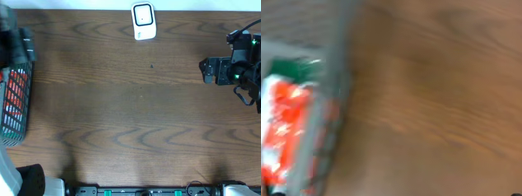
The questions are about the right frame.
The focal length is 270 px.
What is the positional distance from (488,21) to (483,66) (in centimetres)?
10.1

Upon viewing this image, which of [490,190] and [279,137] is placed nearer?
[279,137]

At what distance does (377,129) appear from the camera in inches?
19.77

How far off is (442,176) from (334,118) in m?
0.221

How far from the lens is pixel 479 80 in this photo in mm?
529

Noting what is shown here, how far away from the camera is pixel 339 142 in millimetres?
495

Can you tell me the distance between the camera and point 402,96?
1.706 feet

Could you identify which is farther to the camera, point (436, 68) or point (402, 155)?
point (436, 68)

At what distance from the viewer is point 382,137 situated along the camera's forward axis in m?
0.498

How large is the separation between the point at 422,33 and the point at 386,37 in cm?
7.5

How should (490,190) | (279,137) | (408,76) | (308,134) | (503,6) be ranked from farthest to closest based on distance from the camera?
(503,6) → (408,76) → (490,190) → (279,137) → (308,134)

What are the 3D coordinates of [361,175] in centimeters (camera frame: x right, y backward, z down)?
(-5.5, -47.9, 14.1)

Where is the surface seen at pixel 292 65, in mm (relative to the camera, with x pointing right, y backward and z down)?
(-185, -501, -60)

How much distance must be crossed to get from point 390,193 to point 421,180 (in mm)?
60

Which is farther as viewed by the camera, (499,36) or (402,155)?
(499,36)

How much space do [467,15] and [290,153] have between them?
0.438 metres

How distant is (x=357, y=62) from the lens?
539mm

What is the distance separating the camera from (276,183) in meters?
0.416

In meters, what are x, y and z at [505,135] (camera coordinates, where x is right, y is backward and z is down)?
(0.215, -0.499, 0.071)

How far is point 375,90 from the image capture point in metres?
0.523

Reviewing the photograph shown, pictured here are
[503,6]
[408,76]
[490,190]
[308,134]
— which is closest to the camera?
[308,134]

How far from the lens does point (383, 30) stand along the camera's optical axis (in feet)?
1.834

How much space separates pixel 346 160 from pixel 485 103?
0.286m
